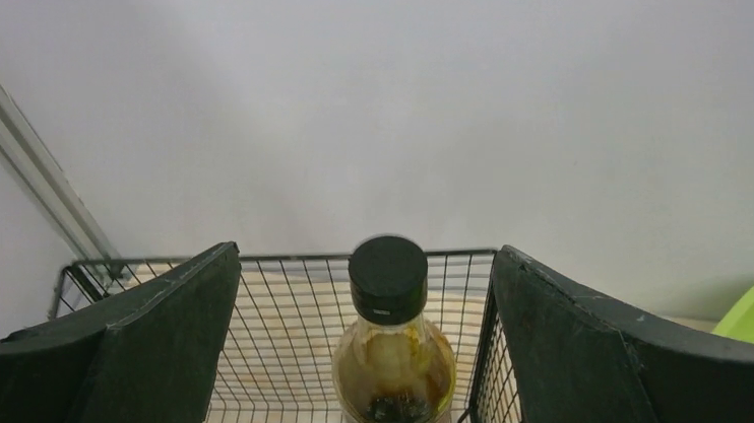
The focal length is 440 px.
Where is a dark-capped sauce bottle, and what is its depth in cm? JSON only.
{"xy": [394, 366], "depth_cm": 20.9}
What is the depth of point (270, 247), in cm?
51.5
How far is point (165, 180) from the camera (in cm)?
47.4
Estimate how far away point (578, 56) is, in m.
0.31
